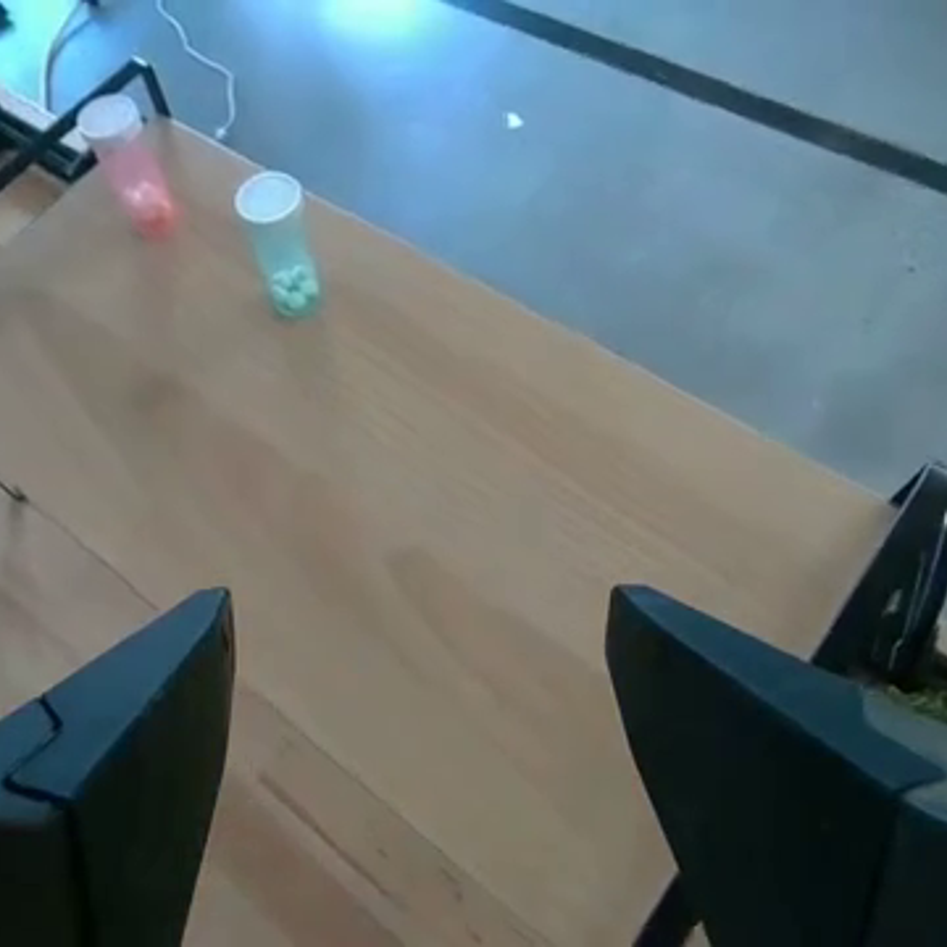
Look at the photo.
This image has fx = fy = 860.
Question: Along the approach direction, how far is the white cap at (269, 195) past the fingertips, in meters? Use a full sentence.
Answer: Only counting the approach direction, the white cap at (269, 195) is forward of the fingertip plane by 0.257 m.

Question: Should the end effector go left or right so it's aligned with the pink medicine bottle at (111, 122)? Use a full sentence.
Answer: For alignment with the pink medicine bottle at (111, 122), the direction of travel is left.

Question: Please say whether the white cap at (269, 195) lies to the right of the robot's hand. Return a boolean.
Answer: False

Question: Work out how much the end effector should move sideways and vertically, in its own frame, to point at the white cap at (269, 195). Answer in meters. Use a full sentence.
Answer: In the tool frame, pointing the fingers straight at the white cap at (269, 195) calls for a shift of 0.044 m left and 0.040 m up.

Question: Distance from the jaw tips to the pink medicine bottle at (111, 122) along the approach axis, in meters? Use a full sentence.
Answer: Counting only the direction the gripper points, the pink medicine bottle at (111, 122) is ahead of the jaw tips by 0.358 m.

